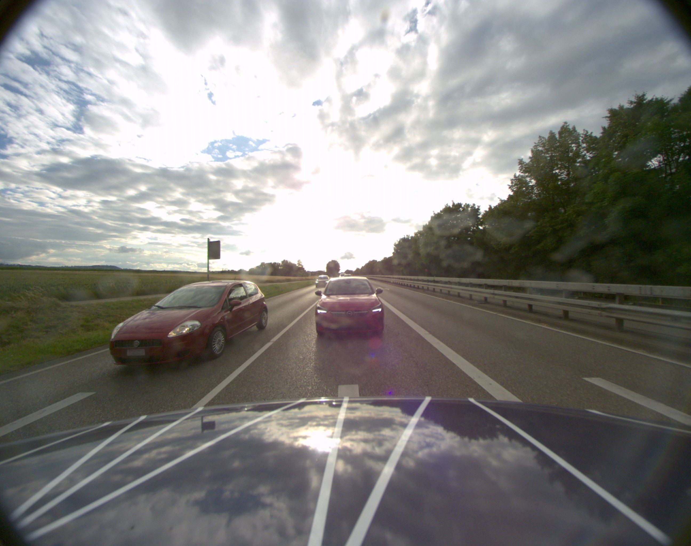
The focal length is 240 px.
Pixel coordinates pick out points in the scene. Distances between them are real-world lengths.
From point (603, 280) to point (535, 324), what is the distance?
1746cm

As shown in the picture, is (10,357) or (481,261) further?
(481,261)

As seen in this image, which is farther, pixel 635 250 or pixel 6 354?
pixel 635 250

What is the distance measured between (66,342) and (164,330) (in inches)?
227

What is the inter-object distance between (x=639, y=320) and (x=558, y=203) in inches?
802

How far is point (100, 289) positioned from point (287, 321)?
1355 centimetres

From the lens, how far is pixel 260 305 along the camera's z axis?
22.5ft

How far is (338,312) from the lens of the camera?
5.59 metres

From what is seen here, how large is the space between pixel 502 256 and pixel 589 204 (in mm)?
10162

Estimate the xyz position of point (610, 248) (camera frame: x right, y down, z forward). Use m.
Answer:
(17.58, -1.84, 16.16)

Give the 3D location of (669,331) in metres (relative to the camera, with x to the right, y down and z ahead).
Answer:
(5.72, 0.99, 4.30)

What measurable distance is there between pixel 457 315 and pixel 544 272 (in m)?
20.5

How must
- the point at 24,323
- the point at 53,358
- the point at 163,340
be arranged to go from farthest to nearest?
the point at 24,323
the point at 53,358
the point at 163,340

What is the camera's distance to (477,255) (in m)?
35.5

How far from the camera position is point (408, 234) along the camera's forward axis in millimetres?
71762

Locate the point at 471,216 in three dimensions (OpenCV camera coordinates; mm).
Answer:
(19576, -9319, 38205)

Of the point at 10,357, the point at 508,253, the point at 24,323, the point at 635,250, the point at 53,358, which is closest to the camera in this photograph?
the point at 53,358

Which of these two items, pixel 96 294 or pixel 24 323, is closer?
pixel 24 323

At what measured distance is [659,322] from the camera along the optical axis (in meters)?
4.43

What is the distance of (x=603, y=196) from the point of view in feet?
47.9

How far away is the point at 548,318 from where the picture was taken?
7724mm

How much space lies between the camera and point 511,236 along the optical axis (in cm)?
2358

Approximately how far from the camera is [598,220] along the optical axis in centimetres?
1594
